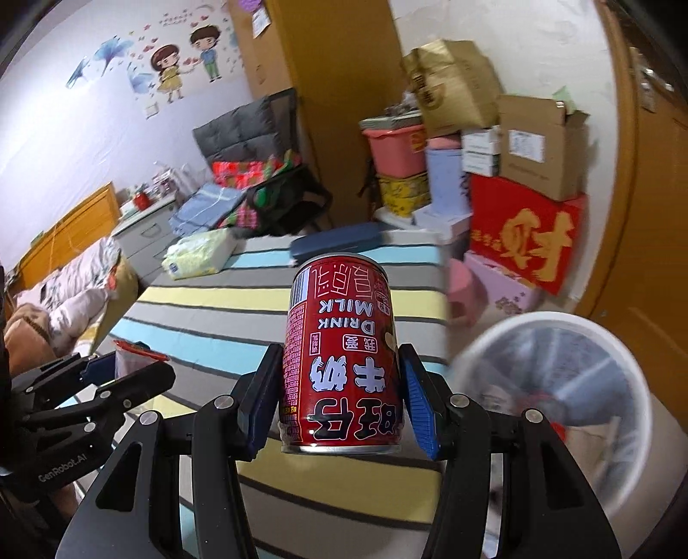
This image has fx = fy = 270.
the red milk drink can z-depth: 91 millimetres
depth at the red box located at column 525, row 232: 658 millimetres
